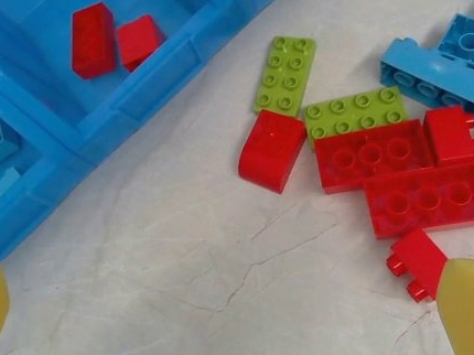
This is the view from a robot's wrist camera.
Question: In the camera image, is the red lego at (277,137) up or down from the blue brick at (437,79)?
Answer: down

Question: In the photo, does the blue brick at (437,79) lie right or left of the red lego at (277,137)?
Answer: right

